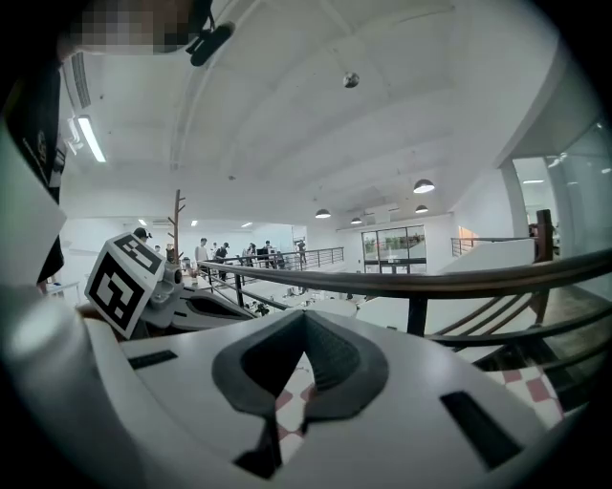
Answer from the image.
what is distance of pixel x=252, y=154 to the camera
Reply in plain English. From the lens, pixel x=252, y=154 is about 10.6 feet away.
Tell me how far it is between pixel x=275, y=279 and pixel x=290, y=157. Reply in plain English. A straight line from pixel x=275, y=279 to pixel x=290, y=157 would be 12.1 feet long.
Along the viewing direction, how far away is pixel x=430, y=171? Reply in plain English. Measured from the camera, pixel x=430, y=171 is 11.4 feet away.
